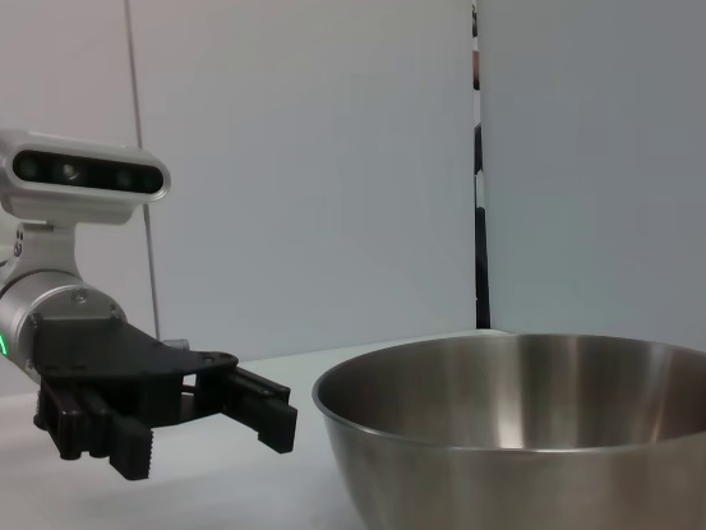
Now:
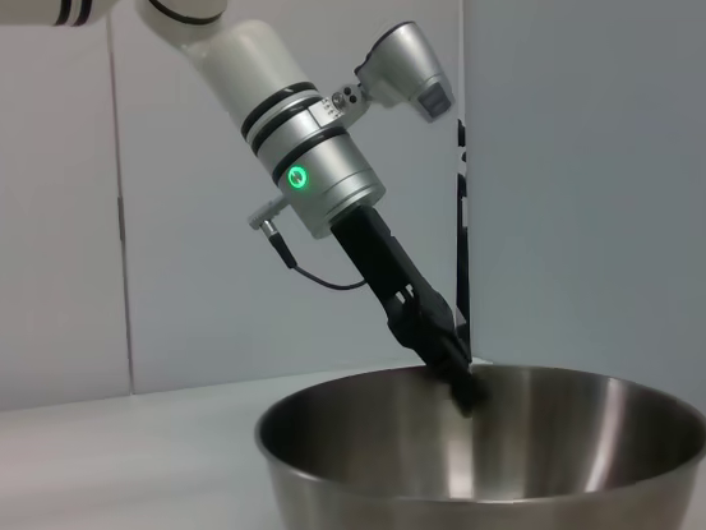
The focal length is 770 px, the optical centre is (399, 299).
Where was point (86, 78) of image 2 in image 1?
[106, 62]
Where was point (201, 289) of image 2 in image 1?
[224, 268]
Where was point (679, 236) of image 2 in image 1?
[700, 202]
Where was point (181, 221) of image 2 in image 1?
[204, 202]
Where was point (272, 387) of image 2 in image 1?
[297, 363]
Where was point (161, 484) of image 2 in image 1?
[199, 456]
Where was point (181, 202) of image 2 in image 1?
[203, 183]
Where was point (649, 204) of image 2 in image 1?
[669, 171]
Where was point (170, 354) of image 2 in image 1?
[196, 333]
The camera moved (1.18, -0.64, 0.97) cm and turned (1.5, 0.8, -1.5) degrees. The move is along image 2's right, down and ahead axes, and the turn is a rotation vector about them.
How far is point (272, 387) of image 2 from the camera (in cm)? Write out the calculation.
Same point in image 1: (297, 363)
Lens distortion: small
With the camera's turn undone = (297, 363) rotated by (-1.5, -0.8, 1.5) degrees = (284, 381)
Disparity in x = 284 - 272 = 12 px
Pixels from centre = 284 - 399 = -115 px
Depth = (focal length · move right - pixels from centre · move ahead) / disparity = (770 · 1.18 - (-115) · 0.97) / 12 = (908.6 - (-111.55)) / 12 = 1020.15 / 12 = 85.0 cm
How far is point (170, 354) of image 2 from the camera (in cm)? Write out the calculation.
Same point in image 1: (196, 333)
Lens distortion: small
With the camera's turn undone = (196, 333) rotated by (-1.5, -0.8, 1.5) degrees = (183, 348)
Disparity in x = 183 - 170 = 13 px
Pixels from centre = 183 - 399 = -216 px
Depth = (focal length · move right - pixels from centre · move ahead) / disparity = (770 · 1.18 - (-216) · 0.97) / 13 = (908.6 - (-209.52)) / 13 = 1118.12 / 13 = 86.0 cm
